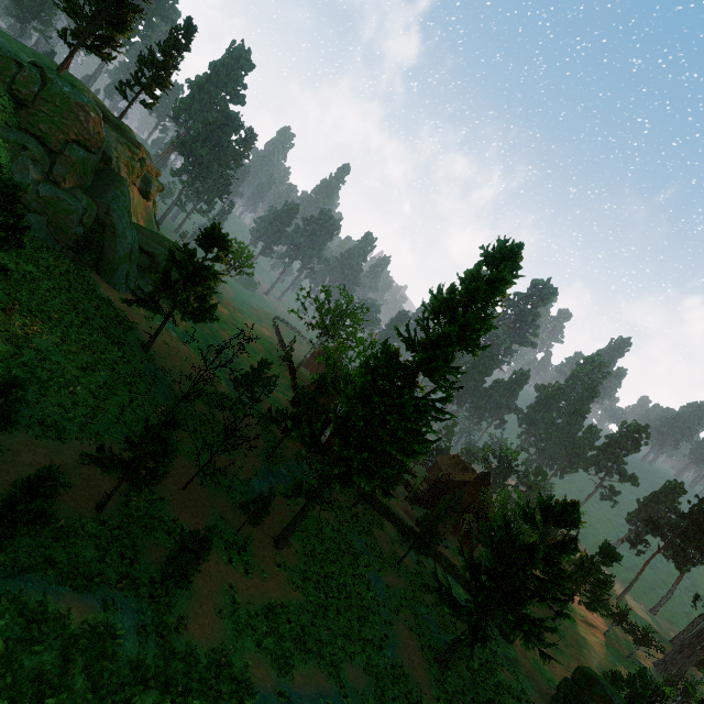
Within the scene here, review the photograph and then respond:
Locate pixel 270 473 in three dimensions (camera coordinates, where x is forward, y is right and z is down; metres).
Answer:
(29.03, -6.76, 10.02)

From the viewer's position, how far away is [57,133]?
87.8 feet

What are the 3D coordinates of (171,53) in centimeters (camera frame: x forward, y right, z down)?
(4625, -2378, -3924)

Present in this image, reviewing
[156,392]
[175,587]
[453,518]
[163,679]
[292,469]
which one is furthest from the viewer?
[453,518]

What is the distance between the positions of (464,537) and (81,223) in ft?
172

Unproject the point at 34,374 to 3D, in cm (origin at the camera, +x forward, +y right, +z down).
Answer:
(1869, -1685, 120)

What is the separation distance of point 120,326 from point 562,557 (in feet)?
113

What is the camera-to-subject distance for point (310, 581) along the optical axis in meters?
23.3

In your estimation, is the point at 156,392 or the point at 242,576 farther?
the point at 156,392

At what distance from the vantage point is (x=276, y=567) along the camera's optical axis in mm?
22516

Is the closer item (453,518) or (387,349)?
(387,349)

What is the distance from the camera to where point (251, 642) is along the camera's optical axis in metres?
17.3

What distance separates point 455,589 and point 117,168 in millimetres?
52765

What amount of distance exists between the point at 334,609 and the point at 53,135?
39.4m

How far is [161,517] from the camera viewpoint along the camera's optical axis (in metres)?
19.0

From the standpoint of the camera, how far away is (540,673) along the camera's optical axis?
3147cm

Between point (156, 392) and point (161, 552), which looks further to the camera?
point (156, 392)

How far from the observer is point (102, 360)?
2331cm

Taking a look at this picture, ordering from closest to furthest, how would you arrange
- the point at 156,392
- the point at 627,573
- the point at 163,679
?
the point at 163,679, the point at 156,392, the point at 627,573

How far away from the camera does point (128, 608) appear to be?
45.6ft

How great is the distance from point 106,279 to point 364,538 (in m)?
32.8

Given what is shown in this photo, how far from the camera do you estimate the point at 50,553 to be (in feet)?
43.5

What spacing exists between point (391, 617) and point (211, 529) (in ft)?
53.1
